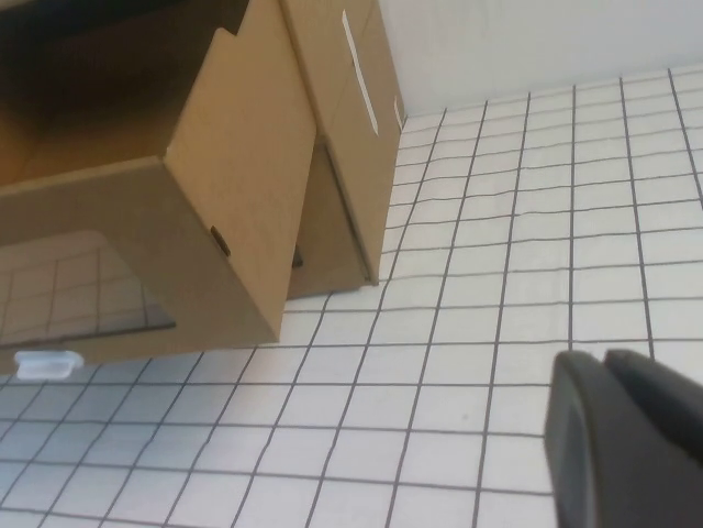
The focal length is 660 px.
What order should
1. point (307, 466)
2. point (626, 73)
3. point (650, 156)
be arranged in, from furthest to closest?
point (626, 73) → point (650, 156) → point (307, 466)

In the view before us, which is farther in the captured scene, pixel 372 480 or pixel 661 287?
pixel 661 287

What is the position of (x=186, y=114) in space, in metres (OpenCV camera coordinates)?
(-0.064, -0.064, 0.274)

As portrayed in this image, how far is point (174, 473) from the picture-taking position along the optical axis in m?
0.443

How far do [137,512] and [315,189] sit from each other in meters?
0.247

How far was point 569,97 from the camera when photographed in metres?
0.701

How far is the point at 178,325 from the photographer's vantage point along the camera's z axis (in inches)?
13.18

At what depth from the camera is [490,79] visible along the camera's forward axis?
74.0 cm

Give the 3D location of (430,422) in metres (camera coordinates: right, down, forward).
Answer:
(0.054, 0.094, 0.413)

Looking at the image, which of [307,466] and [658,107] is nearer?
[307,466]

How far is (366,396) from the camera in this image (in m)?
0.445

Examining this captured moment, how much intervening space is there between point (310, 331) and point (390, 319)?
0.064 metres

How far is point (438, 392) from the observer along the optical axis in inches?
16.94

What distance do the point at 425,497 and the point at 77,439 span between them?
0.902ft

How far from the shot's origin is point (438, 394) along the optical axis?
42.9 cm

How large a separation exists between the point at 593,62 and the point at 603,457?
70.8 centimetres

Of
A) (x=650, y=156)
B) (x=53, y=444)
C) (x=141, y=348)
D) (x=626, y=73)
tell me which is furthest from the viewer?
(x=626, y=73)

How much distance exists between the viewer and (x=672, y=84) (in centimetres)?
66.0

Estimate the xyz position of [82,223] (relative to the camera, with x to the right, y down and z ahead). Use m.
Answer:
(-0.110, -0.020, 0.283)

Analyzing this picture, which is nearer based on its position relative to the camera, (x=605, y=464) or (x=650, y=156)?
(x=605, y=464)

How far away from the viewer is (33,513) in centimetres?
45.2

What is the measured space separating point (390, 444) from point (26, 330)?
21.7 centimetres

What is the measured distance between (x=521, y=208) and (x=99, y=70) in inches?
15.35
